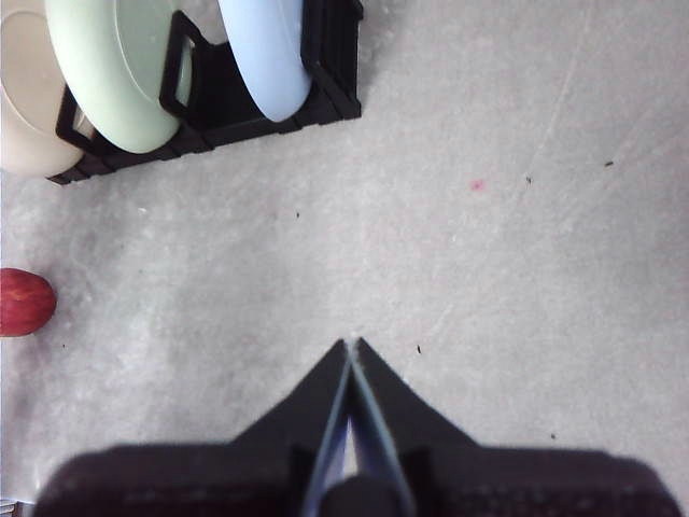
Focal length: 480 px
How much distance separates the camera from point (672, 18) (mm)? Answer: ~342 mm.
At which pixel can you see the apple, and how far away, in mm? Answer: (24, 302), 493 mm
Give a pixel on a rack, and its distance along the optical axis in mm. Answer: (323, 97), 412 mm
Depth estimate for point (287, 169), please. Report lengths in mm. Answer: ~452 mm.
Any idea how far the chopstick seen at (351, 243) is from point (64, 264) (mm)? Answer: I can't spot any chopstick.
Do you have the blue plate in sight? (yes/no) Answer: Yes.
